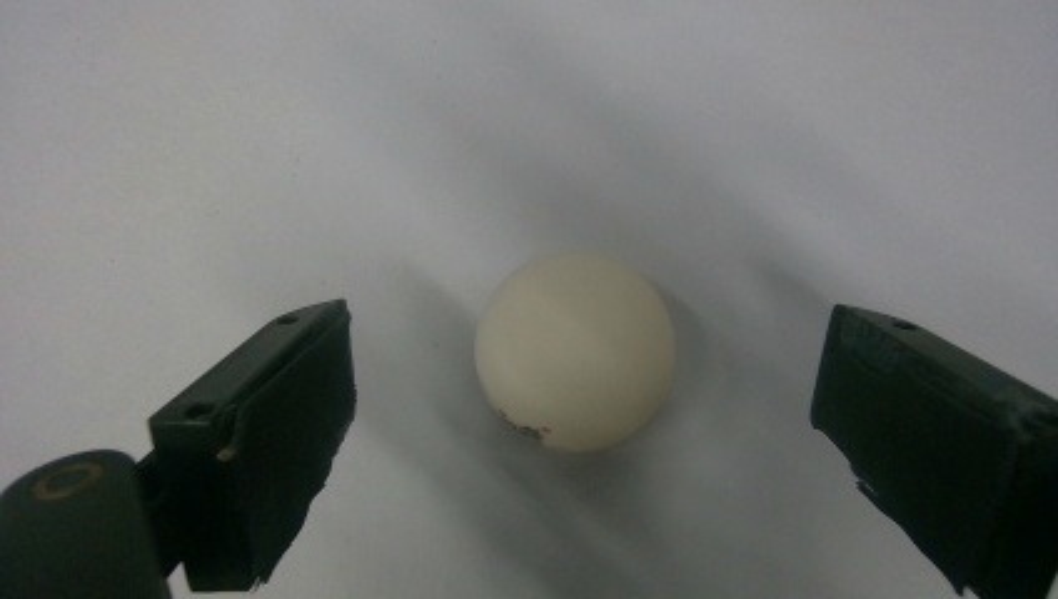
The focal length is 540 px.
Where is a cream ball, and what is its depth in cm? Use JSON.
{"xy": [575, 350], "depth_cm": 9.3}
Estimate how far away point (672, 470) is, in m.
0.129
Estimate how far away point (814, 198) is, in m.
0.140
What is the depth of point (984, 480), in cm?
6.1
